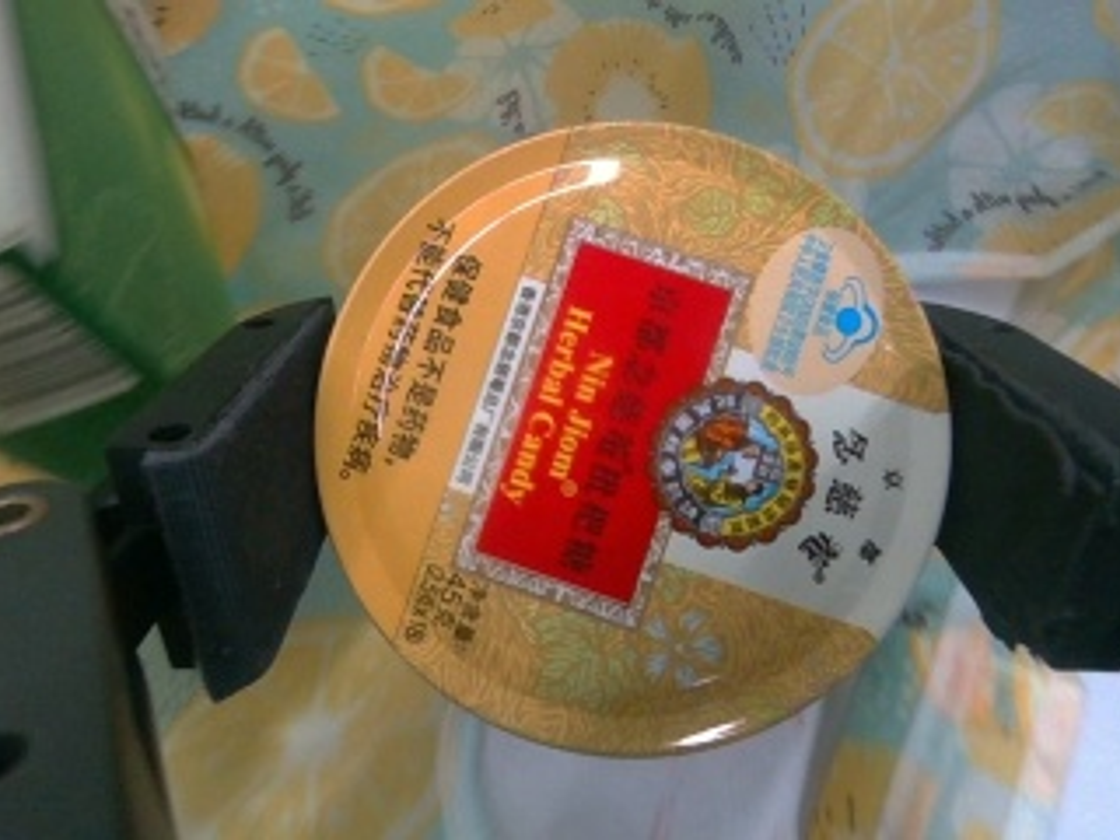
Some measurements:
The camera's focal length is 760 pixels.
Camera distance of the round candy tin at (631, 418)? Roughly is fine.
I'd estimate 0.08 m.

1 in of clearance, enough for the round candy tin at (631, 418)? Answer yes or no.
No.

